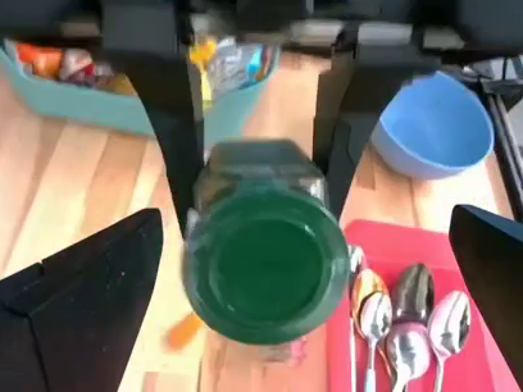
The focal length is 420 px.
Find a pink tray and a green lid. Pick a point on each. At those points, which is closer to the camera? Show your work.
Pink tray: at (398, 246), depth ≈ 41.3 cm
Green lid: at (267, 249), depth ≈ 10.7 cm
Comparison: 10.7 < 41.3
Closer: green lid
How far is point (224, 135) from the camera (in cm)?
44.0
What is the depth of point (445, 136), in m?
0.523
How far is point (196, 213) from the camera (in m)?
0.140
